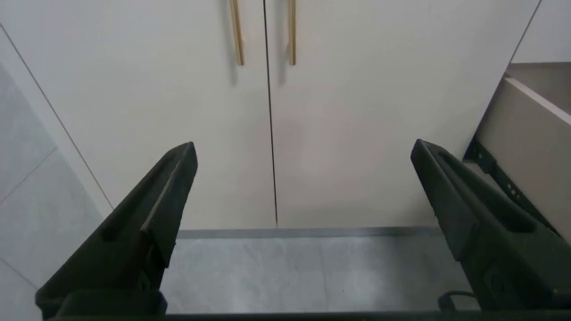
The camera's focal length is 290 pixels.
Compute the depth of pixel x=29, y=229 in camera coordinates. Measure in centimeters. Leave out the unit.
51.8

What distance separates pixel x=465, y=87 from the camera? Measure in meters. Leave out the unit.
0.509

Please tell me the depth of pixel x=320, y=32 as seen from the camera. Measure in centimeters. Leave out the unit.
44.4

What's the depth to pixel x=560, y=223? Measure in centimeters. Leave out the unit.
41.8

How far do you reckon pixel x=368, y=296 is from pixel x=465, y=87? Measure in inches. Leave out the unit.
20.9

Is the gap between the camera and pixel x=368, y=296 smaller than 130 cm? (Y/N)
Y.

